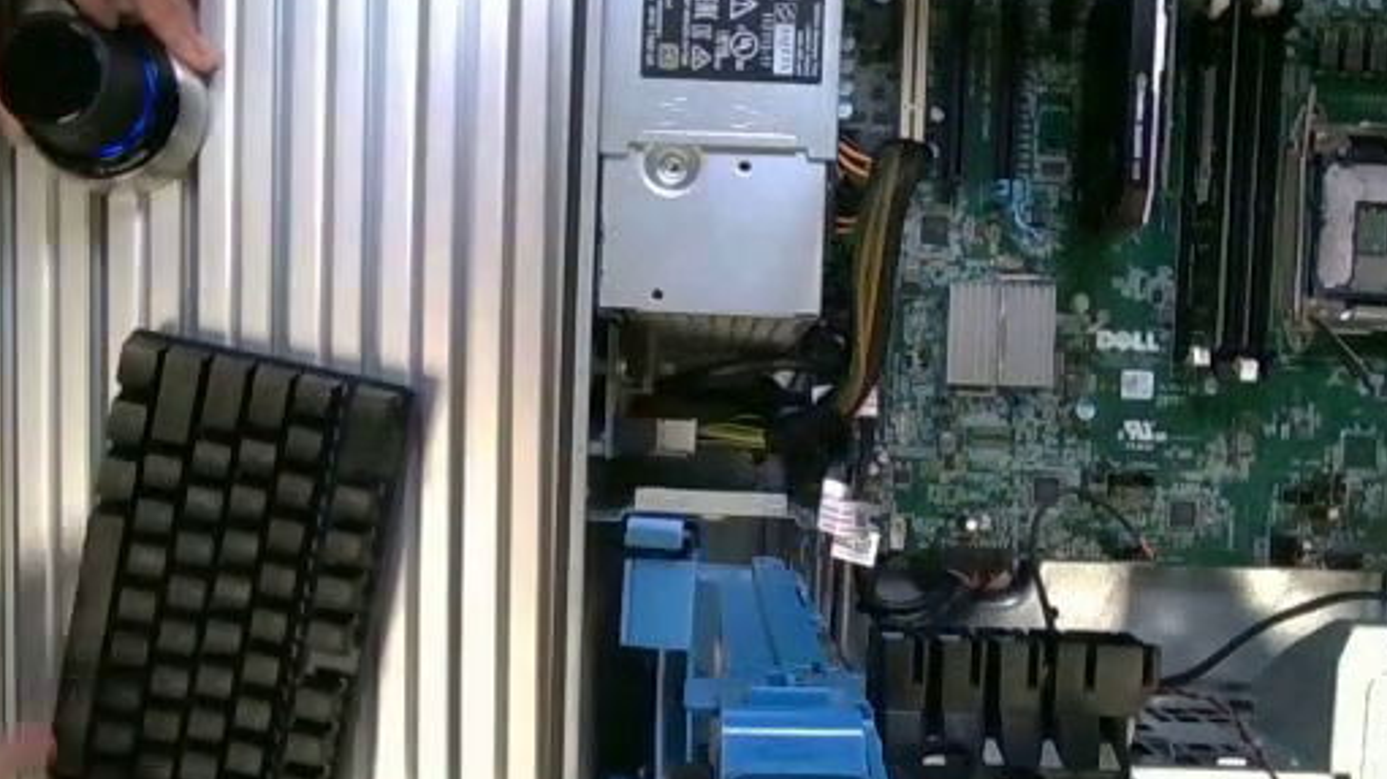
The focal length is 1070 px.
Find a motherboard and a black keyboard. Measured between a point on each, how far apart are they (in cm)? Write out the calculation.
Motherboard: at (1236, 278), depth: about 43.2 cm
Black keyboard: at (229, 598), depth: about 44.2 cm
Offset across the image: about 43.4 cm
Depth offset = 44.2 - 43.2 = 1.0 cm
Straight-line distance = sqrt(offset across the image^2 + depth offset^2) = sqrt(43.4^2 + 1.0^2) = 43.4 cm
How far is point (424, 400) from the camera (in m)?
0.475
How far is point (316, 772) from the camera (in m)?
0.451
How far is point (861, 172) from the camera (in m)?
0.411
